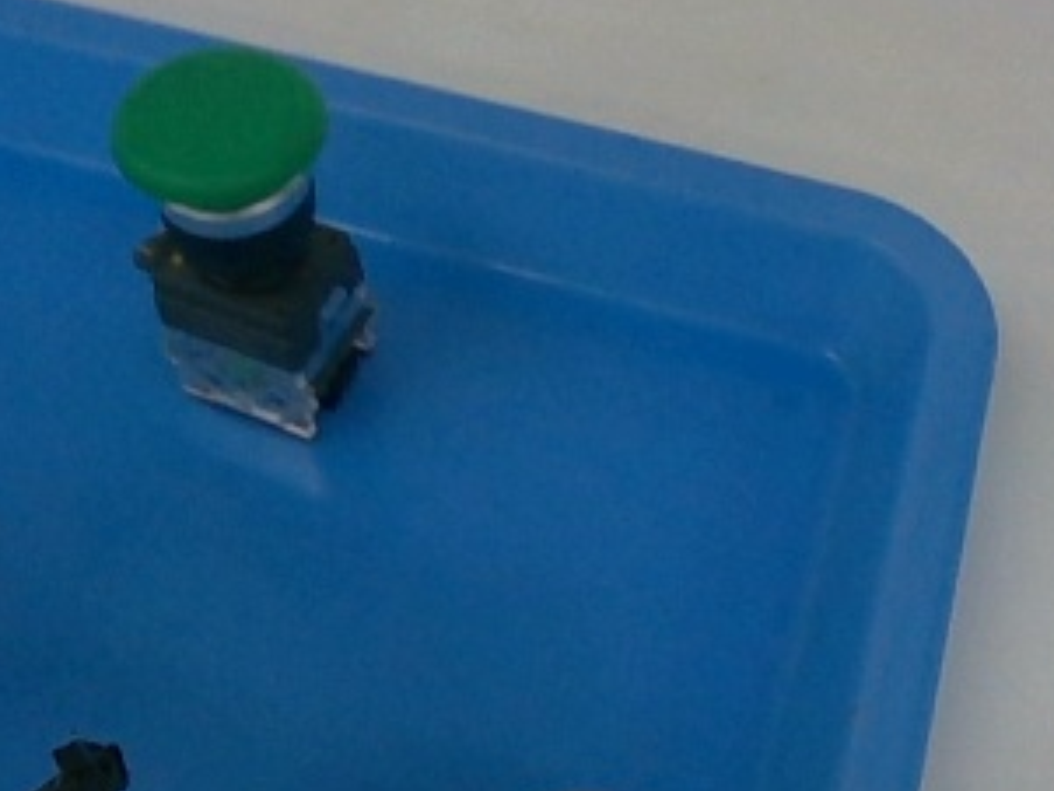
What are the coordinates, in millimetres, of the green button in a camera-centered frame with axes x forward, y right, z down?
247, -63, -66
